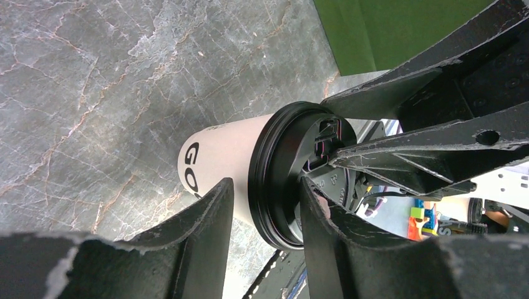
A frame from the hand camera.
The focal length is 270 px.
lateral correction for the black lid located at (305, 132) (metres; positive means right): +0.021
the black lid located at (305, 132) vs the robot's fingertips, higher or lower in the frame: higher
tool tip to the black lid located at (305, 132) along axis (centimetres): 1.5
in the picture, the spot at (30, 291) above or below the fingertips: below
